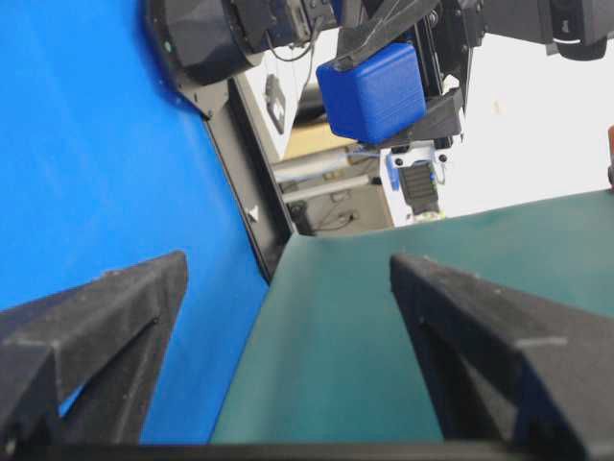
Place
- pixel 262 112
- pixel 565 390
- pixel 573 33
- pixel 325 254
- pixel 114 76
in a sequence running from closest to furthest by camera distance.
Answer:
pixel 565 390, pixel 573 33, pixel 114 76, pixel 325 254, pixel 262 112

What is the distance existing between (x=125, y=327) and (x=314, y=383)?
0.617 m

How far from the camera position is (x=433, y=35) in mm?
385

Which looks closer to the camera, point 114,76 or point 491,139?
point 114,76

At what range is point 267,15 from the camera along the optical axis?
71.0cm

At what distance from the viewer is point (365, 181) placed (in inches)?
95.39

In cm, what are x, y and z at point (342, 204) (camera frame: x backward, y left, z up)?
(-311.7, -19.2, 17.1)

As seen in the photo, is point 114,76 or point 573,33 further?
point 114,76

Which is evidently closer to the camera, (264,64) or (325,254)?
(325,254)

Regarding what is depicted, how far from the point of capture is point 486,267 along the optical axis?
0.796m

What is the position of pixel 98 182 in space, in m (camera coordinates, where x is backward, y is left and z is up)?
(-0.561, 0.185, 0.050)

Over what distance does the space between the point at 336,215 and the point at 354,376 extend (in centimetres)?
245.0

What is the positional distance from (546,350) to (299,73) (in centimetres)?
142.5

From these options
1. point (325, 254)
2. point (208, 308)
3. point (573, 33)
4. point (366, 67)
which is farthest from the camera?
point (325, 254)

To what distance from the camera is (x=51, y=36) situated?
0.528 metres

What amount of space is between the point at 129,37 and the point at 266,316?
38.3 centimetres

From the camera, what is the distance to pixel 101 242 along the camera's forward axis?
0.550 metres

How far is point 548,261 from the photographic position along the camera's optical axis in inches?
30.12

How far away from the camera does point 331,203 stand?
3123mm

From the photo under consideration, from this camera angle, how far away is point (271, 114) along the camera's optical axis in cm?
118.6

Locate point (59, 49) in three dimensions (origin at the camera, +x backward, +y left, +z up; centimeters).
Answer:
(-53.7, 21.0, 16.3)

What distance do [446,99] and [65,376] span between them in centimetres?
31.6

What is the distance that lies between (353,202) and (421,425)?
8.238 ft
